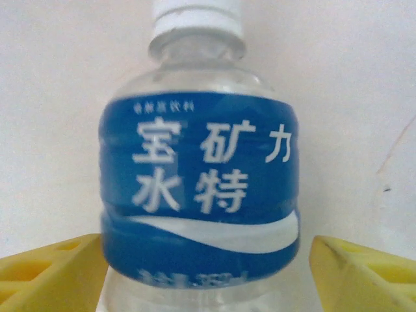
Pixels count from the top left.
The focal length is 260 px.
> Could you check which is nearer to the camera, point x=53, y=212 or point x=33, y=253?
Point x=33, y=253
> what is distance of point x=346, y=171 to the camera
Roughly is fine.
11 cm
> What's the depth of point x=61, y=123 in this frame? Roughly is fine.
13 cm
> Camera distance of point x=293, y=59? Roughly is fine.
11 cm
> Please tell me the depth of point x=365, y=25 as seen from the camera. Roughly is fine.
11 cm
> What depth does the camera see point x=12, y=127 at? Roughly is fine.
13 cm
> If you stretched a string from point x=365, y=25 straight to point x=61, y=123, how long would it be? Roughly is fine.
15 cm
